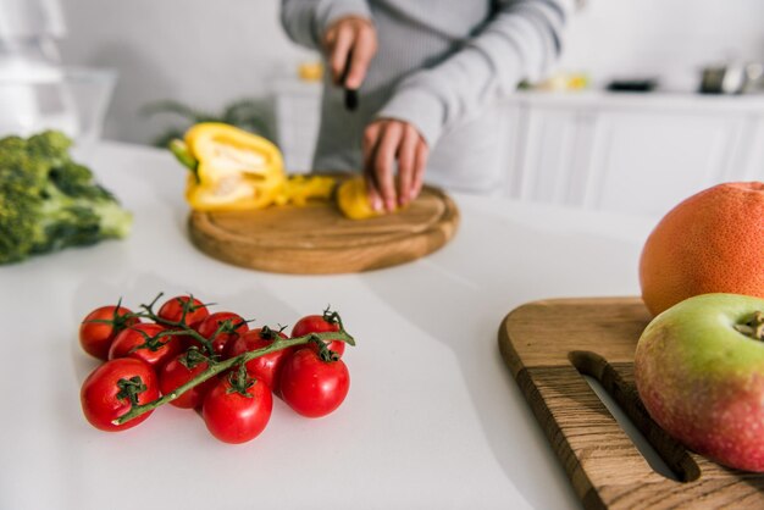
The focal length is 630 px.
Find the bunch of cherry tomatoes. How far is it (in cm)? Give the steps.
Pixel: (209, 365)
Edge pixels: (82, 345), (345, 370)
Span in pixels = sqrt((345 - 82)**2 + (370 - 345)**2) = 264 px
True span ~ 14.9 cm
Depth = focal length * true span / span in pixels = 630 * 14.9 / 264 = 35.6 cm
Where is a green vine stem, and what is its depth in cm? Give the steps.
Pixel: (230, 364)
Edge pixels: (112, 422), (342, 330)
Span in pixels = sqrt((342 - 112)**2 + (422 - 330)**2) = 248 px
True span ~ 13.2 cm
Depth = focal length * true span / span in pixels = 630 * 13.2 / 248 = 33.5 cm
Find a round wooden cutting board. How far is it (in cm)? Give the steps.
Pixel: (326, 236)
Edge pixels: (192, 240), (455, 228)
Span in pixels = sqrt((455 - 192)**2 + (240 - 228)**2) = 263 px
True span ~ 24.1 cm
Depth = focal length * true span / span in pixels = 630 * 24.1 / 263 = 57.7 cm
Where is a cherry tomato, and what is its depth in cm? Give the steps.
Pixel: (117, 392)
Edge pixels: (86, 417), (150, 367)
Span in pixels = sqrt((150 - 86)**2 + (417 - 367)**2) = 81 px
True span ~ 4.4 cm
Depth = focal length * true span / span in pixels = 630 * 4.4 / 81 = 34.2 cm
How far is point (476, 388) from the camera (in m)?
0.391
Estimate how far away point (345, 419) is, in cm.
36.3
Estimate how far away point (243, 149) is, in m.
0.669
